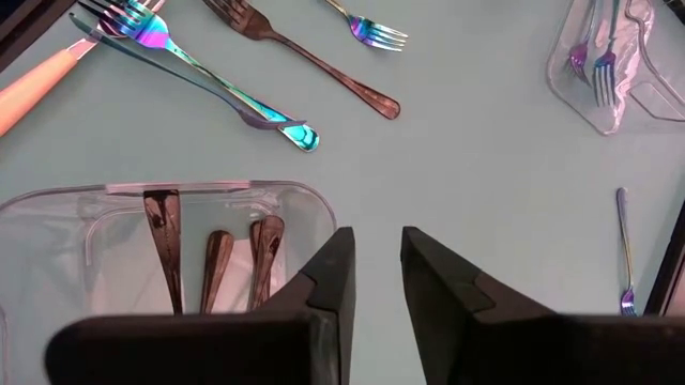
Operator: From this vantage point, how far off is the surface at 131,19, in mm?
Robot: 250 mm.
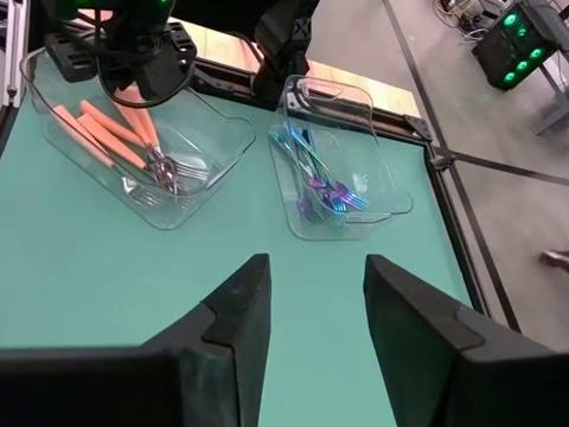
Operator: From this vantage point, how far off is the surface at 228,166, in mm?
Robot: 602 mm.
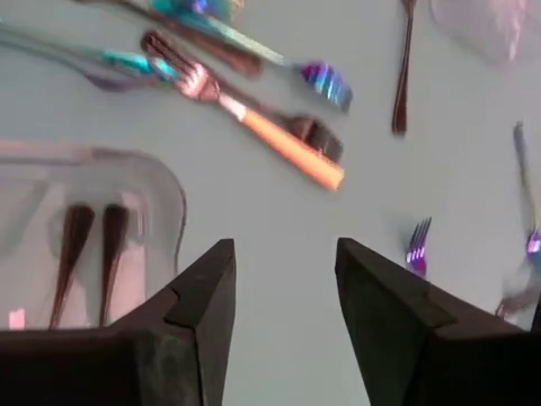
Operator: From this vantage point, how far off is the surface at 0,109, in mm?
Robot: 245 mm.
